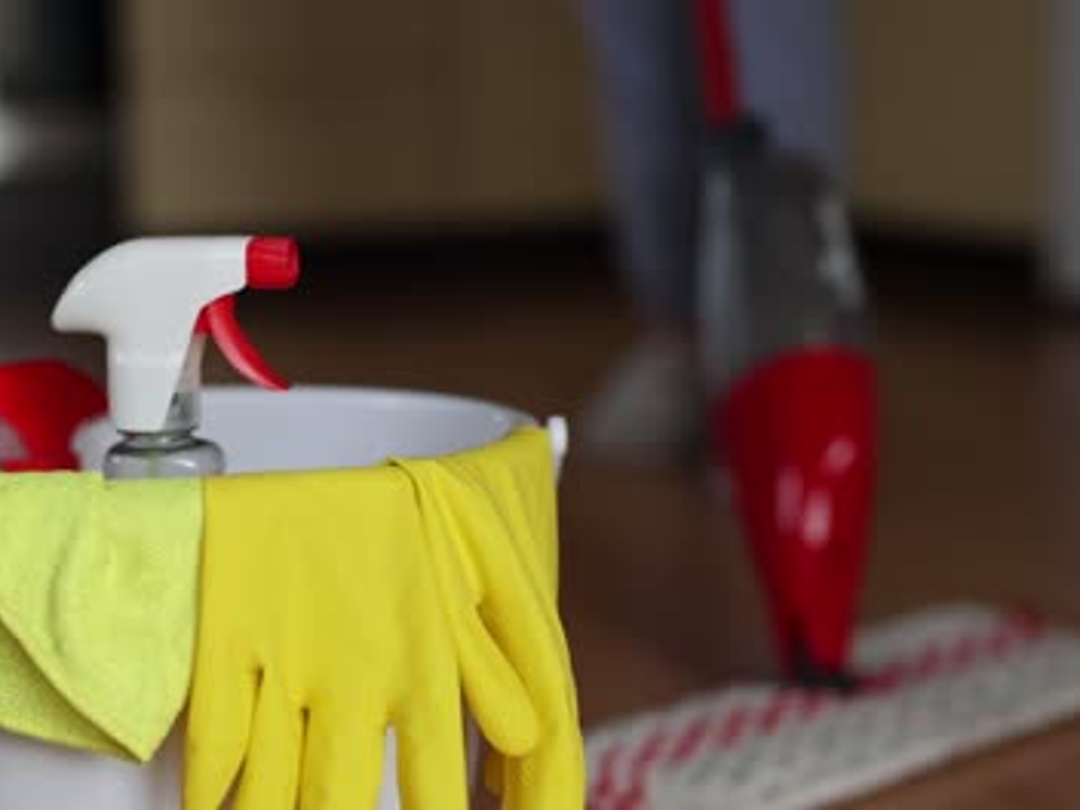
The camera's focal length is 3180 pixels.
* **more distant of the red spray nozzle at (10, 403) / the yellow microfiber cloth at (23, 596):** The red spray nozzle
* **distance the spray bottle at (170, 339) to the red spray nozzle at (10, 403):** 162mm
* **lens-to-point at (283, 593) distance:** 1125mm
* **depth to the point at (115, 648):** 1104mm
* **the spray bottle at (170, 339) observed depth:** 1185mm
